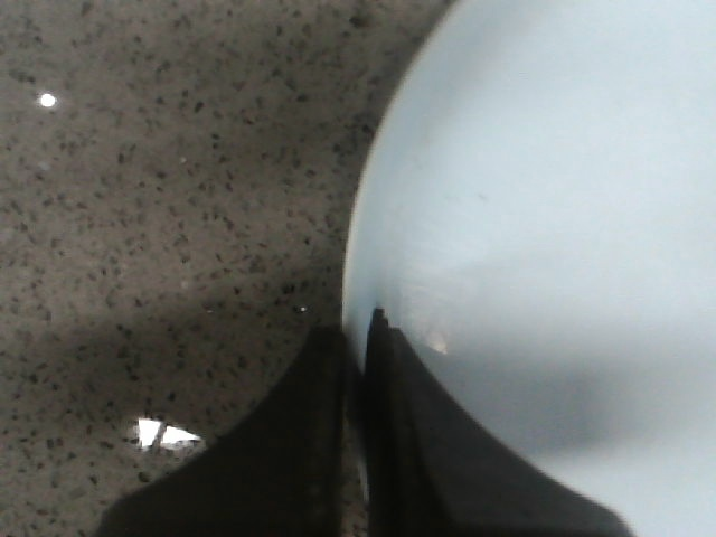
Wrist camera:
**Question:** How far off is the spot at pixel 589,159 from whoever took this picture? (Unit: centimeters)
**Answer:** 14.0 centimeters.

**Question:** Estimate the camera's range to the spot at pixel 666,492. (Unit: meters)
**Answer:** 0.139 meters.

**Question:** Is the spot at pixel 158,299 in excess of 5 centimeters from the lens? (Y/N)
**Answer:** Y.

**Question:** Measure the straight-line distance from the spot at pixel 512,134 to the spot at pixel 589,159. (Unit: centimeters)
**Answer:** 2.1 centimeters.

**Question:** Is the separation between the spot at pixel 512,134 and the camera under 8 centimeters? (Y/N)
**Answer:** N.

